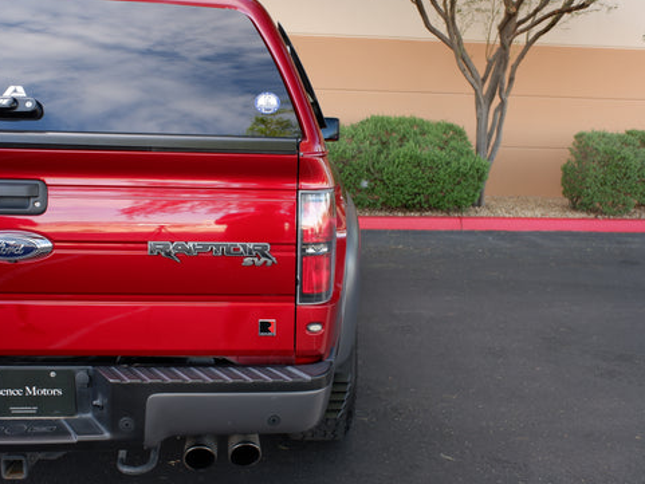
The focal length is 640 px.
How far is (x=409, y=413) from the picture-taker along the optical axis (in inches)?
137

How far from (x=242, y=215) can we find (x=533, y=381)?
2.62 metres

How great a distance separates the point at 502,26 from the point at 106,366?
28.9 feet

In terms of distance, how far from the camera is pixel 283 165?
2117 mm

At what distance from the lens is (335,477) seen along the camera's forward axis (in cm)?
284

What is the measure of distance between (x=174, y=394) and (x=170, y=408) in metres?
0.05

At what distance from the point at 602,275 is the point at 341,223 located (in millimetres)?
4912

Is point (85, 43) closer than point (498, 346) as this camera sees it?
Yes

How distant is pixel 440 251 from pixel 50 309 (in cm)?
592

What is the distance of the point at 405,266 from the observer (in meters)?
6.77

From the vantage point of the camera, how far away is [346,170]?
9.17 meters

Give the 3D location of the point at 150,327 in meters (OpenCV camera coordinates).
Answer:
(-0.56, 0.28, 2.10)

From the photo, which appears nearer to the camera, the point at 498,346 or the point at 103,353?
the point at 103,353

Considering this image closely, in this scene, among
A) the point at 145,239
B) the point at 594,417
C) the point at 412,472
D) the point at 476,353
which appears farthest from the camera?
the point at 476,353

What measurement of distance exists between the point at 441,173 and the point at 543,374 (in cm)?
530

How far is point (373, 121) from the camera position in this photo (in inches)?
386

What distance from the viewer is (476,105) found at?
1013 cm

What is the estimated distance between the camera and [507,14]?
30.0 ft

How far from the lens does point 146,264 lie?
2033mm

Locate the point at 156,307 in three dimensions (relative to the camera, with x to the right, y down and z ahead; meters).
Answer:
(-0.54, 0.21, 2.07)

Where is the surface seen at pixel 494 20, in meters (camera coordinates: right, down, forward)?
(3.01, -3.88, 11.16)

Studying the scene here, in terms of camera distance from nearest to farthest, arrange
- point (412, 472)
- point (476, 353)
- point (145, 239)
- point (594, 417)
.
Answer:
point (145, 239) → point (412, 472) → point (594, 417) → point (476, 353)

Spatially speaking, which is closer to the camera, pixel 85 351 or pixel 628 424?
pixel 85 351
